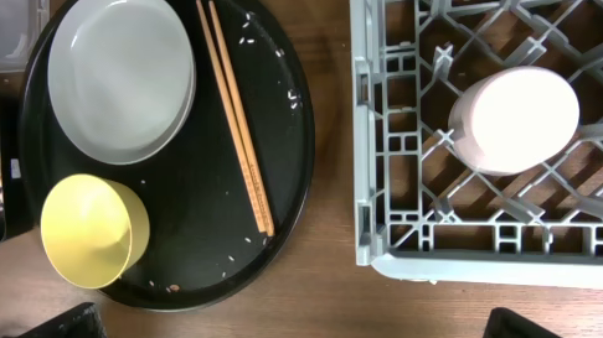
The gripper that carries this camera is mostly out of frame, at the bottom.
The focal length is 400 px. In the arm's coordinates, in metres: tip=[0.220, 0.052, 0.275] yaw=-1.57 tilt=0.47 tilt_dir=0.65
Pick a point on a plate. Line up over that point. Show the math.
Plate: pixel (119, 65)
Spot straight below the gripper: (376, 215)
Offset right in the image ~ -0.289 m
Offset up in the image ~ 0.142 m
Image right, in the arm's axes = (cos(yaw), sin(yaw)) = (cos(-1.57), sin(-1.57)) = (0.001, -1.000)
Image up, in the arm's axes = (-sin(yaw), cos(yaw)) = (1.000, 0.001)
Move = offset right * image right + offset up * image up = -0.289 * (0.001, -1.000) + 0.142 * (1.000, 0.001) = (0.142, 0.289) m
Target = tip + move = (0.220, 0.052) + (0.142, 0.289) = (0.362, 0.341) m
Length of the move = sqrt(0.142**2 + 0.289**2) = 0.322 m
Lined up already (within 0.02 m)? 0.322 >= 0.02, so no
